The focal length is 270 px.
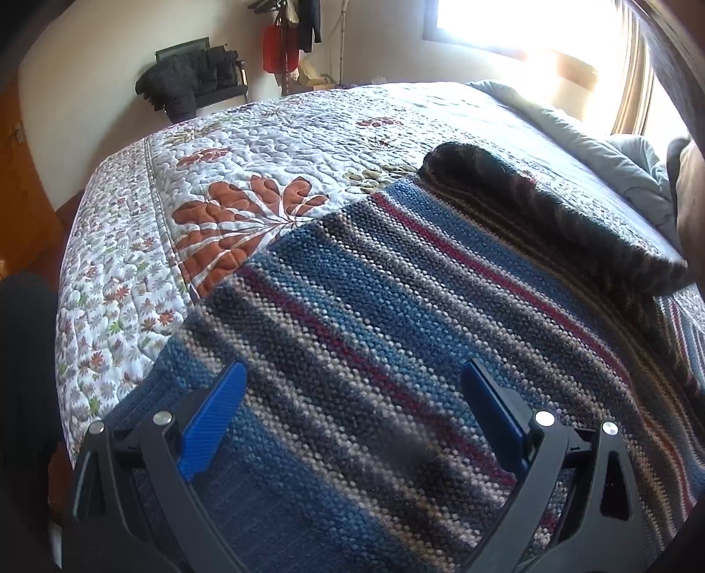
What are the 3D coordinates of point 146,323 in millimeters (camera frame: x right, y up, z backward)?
(-148, -24, -149)

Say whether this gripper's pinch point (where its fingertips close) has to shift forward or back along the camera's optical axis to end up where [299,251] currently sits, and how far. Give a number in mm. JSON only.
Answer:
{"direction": "forward", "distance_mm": 47}

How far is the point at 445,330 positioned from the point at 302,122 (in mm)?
442

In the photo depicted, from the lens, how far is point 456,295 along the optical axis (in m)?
0.157

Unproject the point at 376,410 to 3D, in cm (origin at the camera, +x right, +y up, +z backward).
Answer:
(1.0, -5.6, -11.5)

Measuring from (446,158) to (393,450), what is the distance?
0.256 m

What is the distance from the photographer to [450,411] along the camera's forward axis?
0.113m

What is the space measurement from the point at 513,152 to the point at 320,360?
0.629 metres

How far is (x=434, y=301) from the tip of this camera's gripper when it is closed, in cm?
6.0

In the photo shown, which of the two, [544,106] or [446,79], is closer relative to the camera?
[544,106]

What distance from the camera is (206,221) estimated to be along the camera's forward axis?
21.2 cm

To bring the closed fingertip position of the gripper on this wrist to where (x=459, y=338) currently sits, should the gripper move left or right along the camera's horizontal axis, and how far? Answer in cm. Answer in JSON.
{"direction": "right", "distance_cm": 5.6}

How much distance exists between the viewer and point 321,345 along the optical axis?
0.445 ft

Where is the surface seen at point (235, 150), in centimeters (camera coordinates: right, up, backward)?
(-16.6, 19.3, -31.3)

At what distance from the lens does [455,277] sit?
167mm

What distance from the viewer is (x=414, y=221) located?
0.201 meters

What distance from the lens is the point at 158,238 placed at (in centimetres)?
20.3

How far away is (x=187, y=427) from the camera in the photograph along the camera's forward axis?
0.062 m

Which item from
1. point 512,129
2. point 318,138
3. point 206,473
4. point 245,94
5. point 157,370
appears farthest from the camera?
point 245,94

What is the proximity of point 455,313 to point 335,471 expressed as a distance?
0.350 ft

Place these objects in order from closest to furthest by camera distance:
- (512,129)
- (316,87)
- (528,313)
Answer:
1. (528,313)
2. (512,129)
3. (316,87)

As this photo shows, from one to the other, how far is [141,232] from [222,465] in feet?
0.784

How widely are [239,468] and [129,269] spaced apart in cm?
19.4

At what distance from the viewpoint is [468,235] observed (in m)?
0.196

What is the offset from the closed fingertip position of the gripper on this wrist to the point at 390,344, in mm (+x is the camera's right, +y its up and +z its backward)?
(18, 8, -8)

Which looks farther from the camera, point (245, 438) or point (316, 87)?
point (316, 87)

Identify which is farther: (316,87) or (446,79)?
(316,87)
